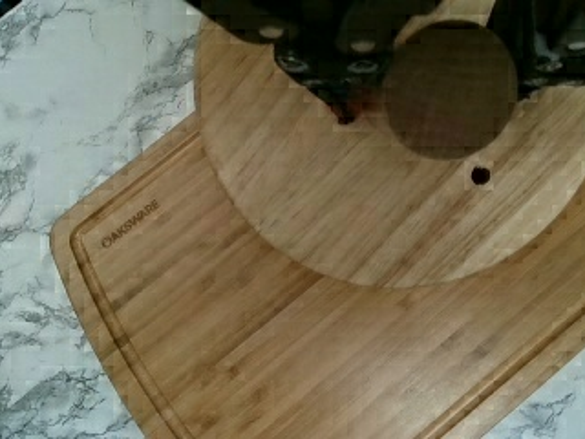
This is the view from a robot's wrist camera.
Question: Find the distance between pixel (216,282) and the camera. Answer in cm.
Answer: Looks like 38.8cm.

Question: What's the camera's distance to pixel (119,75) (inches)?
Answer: The depth is 18.5in.

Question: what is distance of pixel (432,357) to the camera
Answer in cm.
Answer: That's 36.0cm.

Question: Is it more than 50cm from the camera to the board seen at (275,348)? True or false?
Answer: false

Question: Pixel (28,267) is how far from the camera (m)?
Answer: I'd estimate 0.433m.

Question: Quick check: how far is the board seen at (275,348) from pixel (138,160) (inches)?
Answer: About 6.9in.

